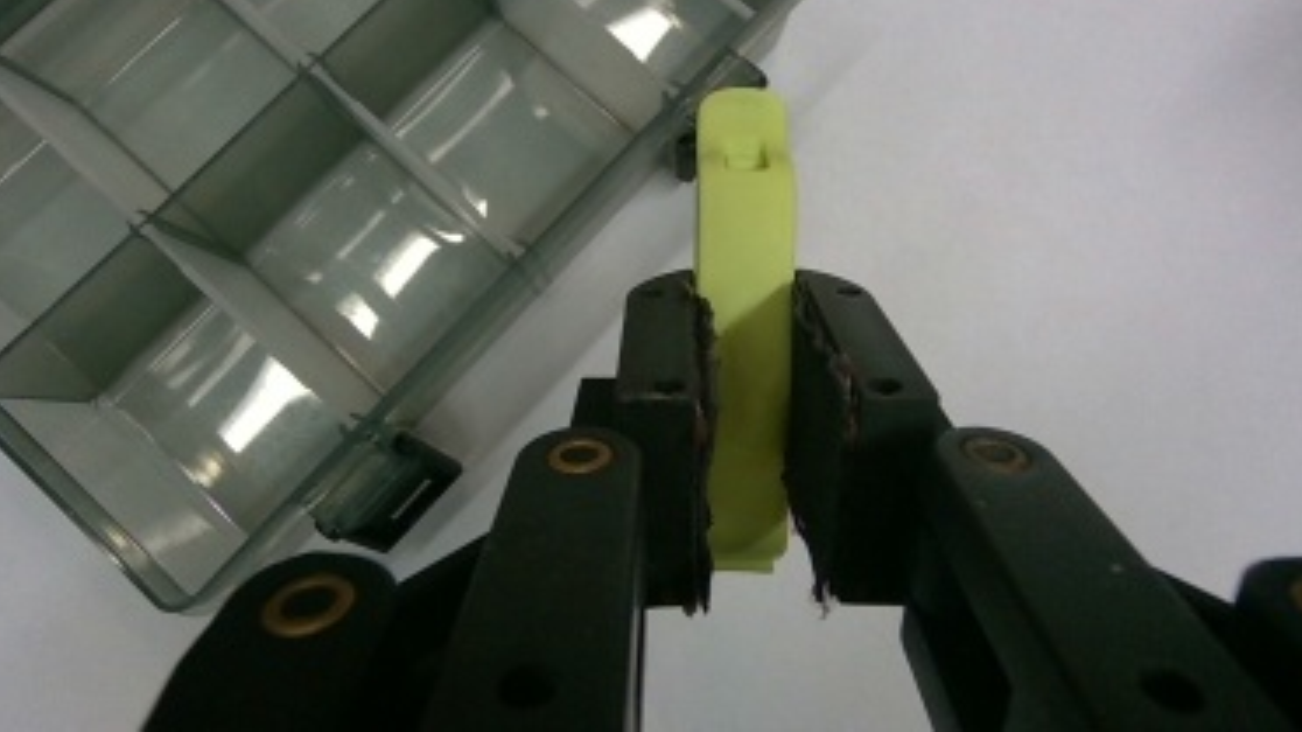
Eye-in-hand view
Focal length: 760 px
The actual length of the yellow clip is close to 5.8 centimeters.
